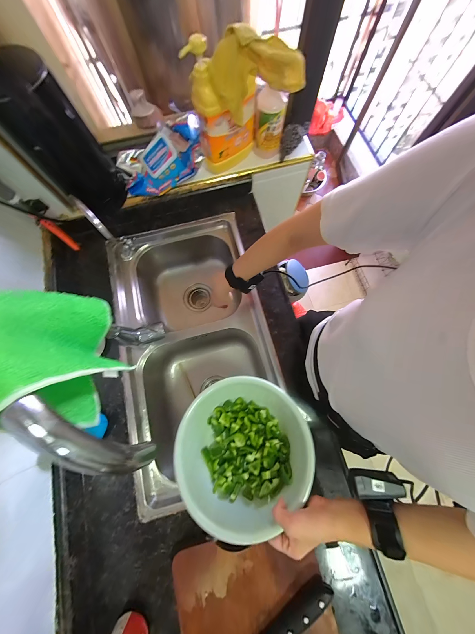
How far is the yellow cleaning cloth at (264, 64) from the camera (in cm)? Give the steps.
Opposite edges: (219, 102), (302, 53)
True size: about 20.7 cm
Size in pixels = sqrt((302 - 219)^2 + (102 - 53)^2) = 96 px
Focal length: about 210 px
Depth = focal length * true size / size in pixels = 210 * 20.7 / 96 = 45.3 cm
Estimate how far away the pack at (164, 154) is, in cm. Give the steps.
Opposite edges: (195, 113), (133, 196)
True size: about 28.0 cm
Size in pixels = sqrt((195 - 133)^2 + (196 - 113)^2) = 104 px
Depth = focal length * true size / size in pixels = 210 * 28.0 / 104 = 56.5 cm
